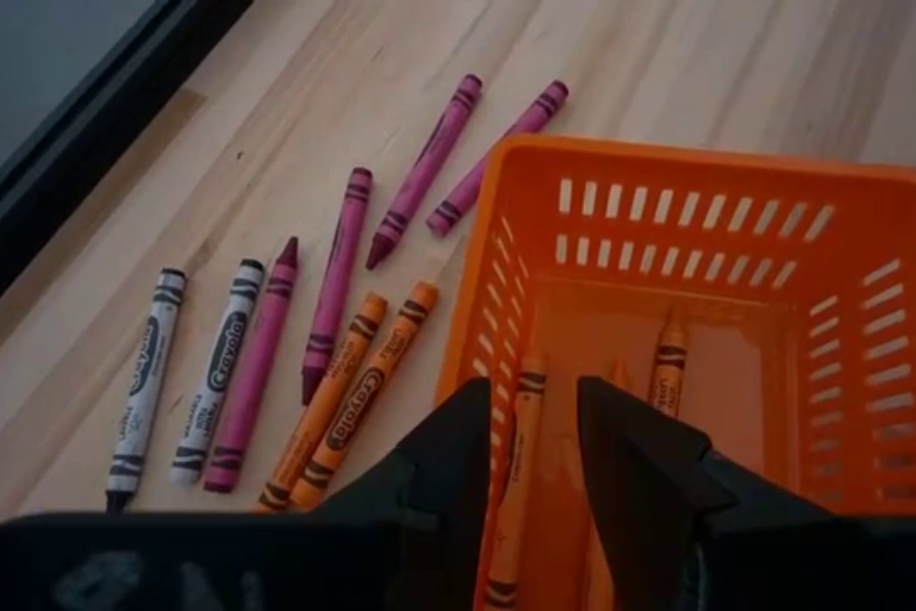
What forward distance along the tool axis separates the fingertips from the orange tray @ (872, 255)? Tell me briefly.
That'd be 4.6 cm.

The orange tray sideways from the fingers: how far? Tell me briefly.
Maybe 9.1 cm right.

